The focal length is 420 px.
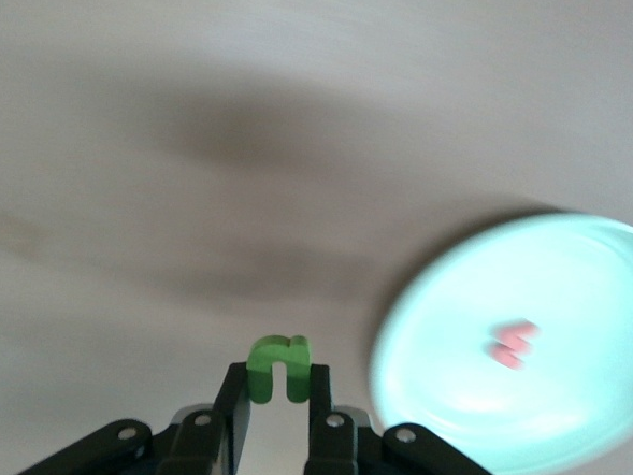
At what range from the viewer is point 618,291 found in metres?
0.266

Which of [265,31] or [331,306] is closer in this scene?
[265,31]

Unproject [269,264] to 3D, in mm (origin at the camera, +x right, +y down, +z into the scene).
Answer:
(-28, 16, 250)

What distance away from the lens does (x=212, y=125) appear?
0.713 feet

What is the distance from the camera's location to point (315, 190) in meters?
0.234

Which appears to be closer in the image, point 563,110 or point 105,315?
point 563,110

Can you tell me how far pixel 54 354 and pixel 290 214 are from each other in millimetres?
180

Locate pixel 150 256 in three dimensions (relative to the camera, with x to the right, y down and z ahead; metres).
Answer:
(-0.097, 0.011, 0.243)

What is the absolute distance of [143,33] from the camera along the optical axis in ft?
0.653

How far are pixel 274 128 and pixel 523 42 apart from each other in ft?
0.444

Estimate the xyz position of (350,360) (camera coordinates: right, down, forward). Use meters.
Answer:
(0.023, 0.083, 0.279)

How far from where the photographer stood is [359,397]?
292mm

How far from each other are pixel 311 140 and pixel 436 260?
0.106 meters

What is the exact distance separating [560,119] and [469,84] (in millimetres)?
57

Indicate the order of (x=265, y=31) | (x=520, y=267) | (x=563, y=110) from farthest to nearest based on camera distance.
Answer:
(x=520, y=267) → (x=563, y=110) → (x=265, y=31)

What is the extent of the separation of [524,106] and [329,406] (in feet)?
0.624

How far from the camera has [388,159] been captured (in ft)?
0.757

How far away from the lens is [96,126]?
21.3 centimetres

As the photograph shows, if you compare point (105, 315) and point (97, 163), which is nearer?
point (97, 163)

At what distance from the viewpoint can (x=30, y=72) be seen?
0.661 ft

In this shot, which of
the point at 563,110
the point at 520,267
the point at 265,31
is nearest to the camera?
the point at 265,31

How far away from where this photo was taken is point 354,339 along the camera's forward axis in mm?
273
